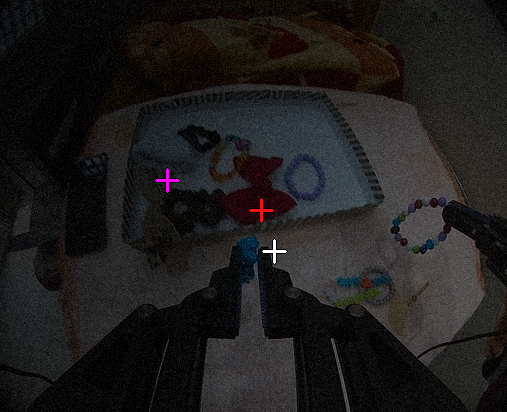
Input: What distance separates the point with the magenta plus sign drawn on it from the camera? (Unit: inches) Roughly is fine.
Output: 10 in
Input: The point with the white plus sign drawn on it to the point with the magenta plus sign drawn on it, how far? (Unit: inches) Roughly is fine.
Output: 6 in
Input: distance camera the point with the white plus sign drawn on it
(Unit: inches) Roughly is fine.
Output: 9 in
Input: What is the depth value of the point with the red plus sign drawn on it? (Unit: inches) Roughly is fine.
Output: 9 in
